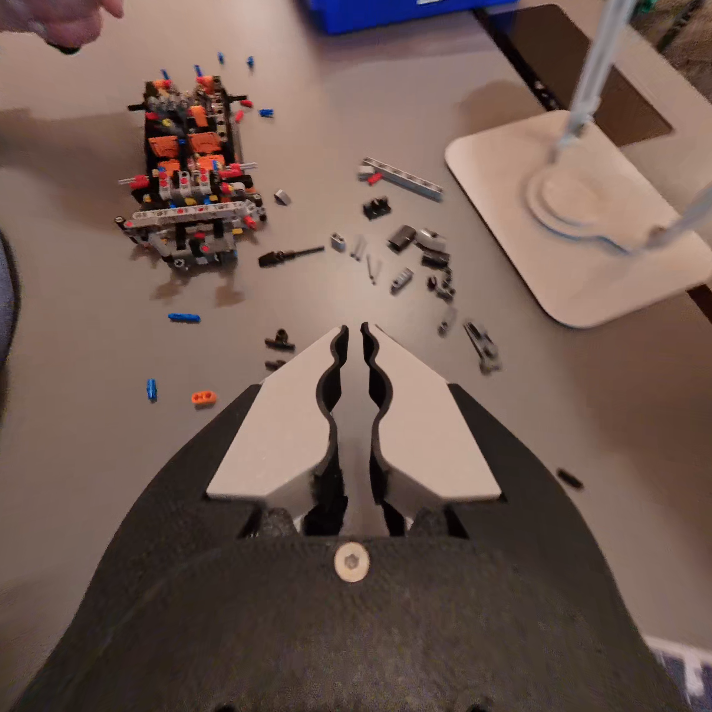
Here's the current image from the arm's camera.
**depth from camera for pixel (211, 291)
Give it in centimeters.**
25.3cm

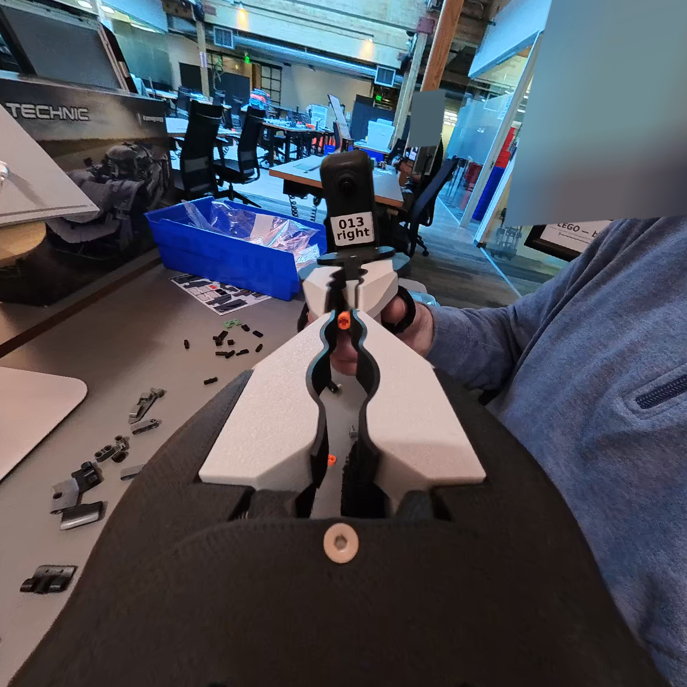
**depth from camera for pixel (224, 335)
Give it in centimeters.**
44.3cm

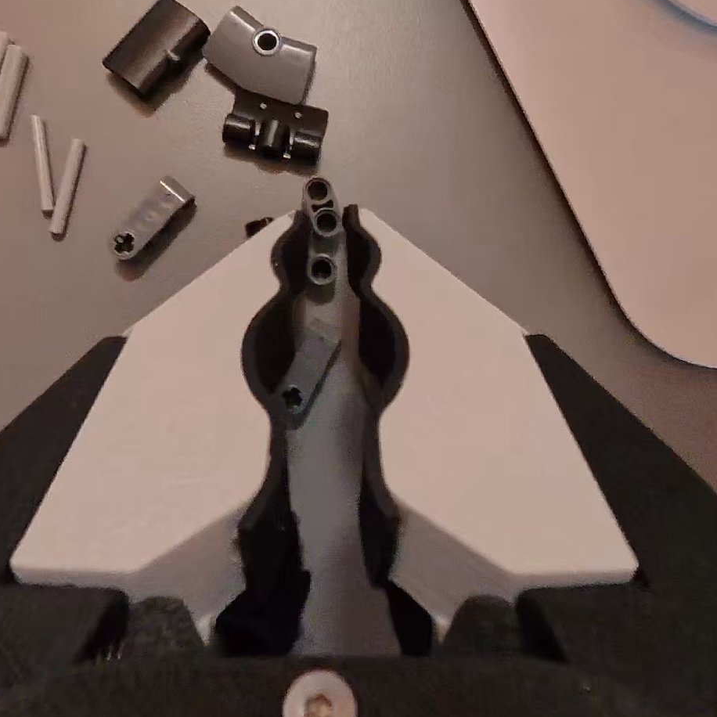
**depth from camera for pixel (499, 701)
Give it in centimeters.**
5.5cm

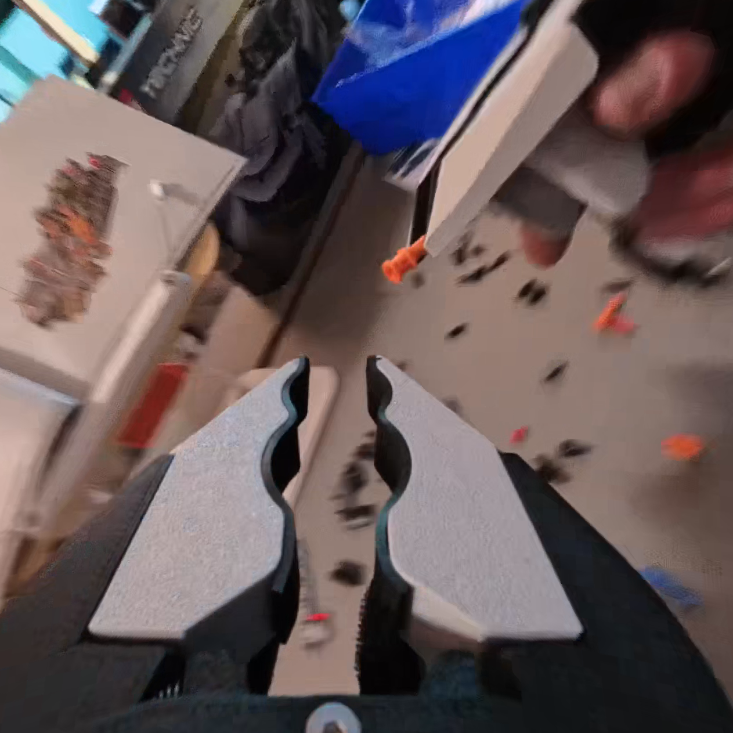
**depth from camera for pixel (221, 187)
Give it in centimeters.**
39.3cm

